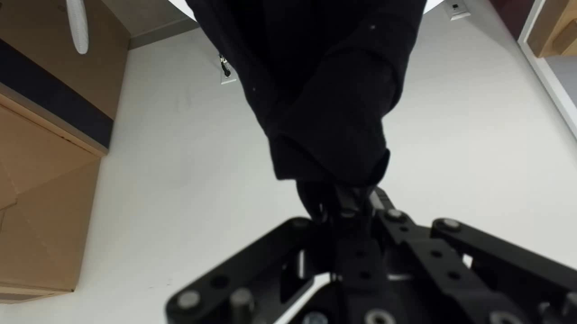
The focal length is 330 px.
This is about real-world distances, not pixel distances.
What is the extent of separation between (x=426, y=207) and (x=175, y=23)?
4.868ft

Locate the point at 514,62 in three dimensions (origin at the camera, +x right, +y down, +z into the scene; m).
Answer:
(0.751, -0.335, 1.107)

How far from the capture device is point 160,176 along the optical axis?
1312 millimetres

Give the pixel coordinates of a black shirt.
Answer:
(336, 114)

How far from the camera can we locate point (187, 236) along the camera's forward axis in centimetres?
116.3

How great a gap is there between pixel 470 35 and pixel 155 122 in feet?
4.256

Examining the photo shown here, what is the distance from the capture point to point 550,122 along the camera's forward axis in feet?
3.263

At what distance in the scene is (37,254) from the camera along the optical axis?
1076mm

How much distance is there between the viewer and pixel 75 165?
127.6cm

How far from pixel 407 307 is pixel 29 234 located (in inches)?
51.84

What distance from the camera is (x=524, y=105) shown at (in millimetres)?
1035

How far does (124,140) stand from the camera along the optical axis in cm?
145.0

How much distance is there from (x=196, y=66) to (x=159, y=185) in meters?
0.597

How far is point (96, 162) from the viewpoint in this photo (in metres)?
1.392

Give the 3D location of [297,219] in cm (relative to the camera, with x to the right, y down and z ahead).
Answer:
(0.3, 2.1, 12.1)

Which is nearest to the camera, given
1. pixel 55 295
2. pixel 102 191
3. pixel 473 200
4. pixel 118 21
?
pixel 473 200

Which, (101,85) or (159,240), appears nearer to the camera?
(159,240)

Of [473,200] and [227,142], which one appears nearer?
[473,200]
